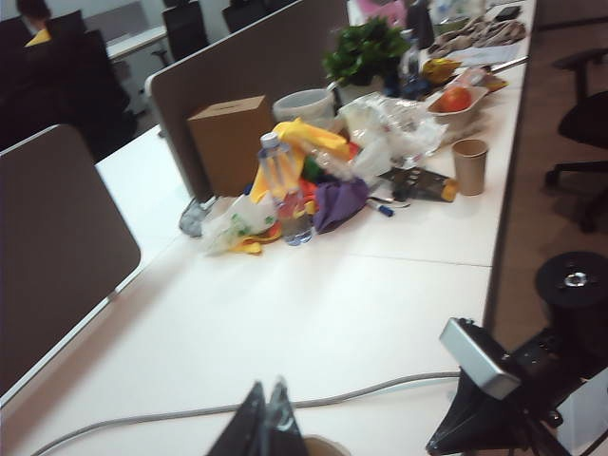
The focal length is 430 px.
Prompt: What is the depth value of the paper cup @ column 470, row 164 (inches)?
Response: 34.5in

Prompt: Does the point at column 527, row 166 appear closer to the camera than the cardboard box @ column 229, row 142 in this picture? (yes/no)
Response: no

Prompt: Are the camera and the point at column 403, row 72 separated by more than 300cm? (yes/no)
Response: no

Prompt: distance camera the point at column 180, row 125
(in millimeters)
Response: 982mm

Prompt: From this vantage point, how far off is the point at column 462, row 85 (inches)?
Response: 47.4in

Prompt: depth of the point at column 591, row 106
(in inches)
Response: 72.2in

